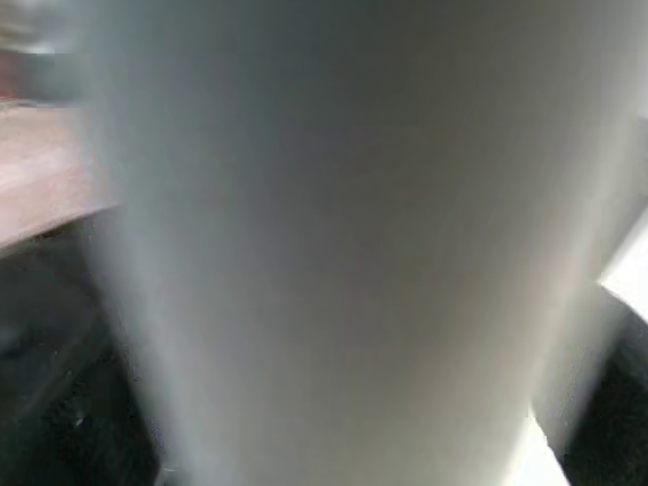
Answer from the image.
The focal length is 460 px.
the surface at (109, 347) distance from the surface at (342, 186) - 4.2 centimetres.
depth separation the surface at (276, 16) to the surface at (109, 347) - 2.3 centimetres.
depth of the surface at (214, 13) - 4.1 centimetres.
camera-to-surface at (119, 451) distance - 6.3 centimetres.
